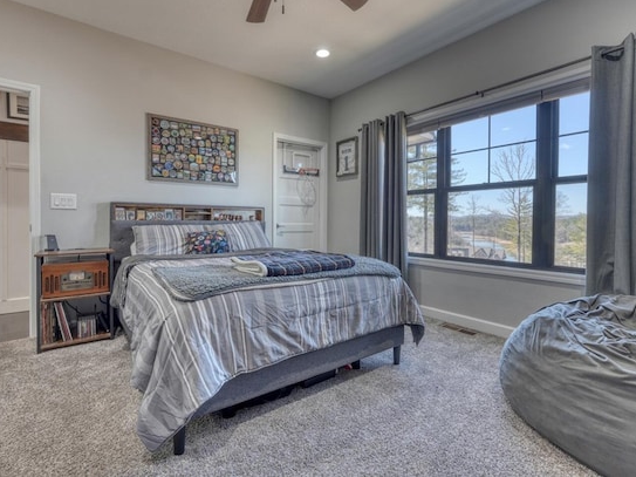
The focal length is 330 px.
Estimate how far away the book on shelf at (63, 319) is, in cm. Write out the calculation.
Edges: (57, 301), (67, 341)
Real size ≈ 32.1 cm
Size in the image = √((67 - 57)² + (341 - 301)²) = 41 px
Depth = focal length × real size / size in the image = 330 × 32.1 / 41 = 258.4 cm
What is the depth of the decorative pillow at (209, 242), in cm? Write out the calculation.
Edges: (184, 245), (228, 242)
Real size ≈ 40.0 cm
Size in the image = √((228 - 184)² + (245 - 242)²) = 44 px
Depth = focal length × real size / size in the image = 330 × 40.0 / 44 = 300.0 cm
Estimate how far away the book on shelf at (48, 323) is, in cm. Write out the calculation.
Edges: (47, 302), (48, 344)
Real size ≈ 32.2 cm
Size in the image = √((48 - 47)² + (344 - 302)²) = 42 px
Depth = focal length × real size / size in the image = 330 × 32.2 / 42 = 253.0 cm
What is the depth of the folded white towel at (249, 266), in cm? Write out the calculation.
Edges: (231, 262), (267, 269)
Real size ≈ 20.9 cm
Size in the image = √((267 - 231)² + (269 - 262)²) = 37 px
Depth = focal length × real size / size in the image = 330 × 20.9 / 37 = 186.4 cm
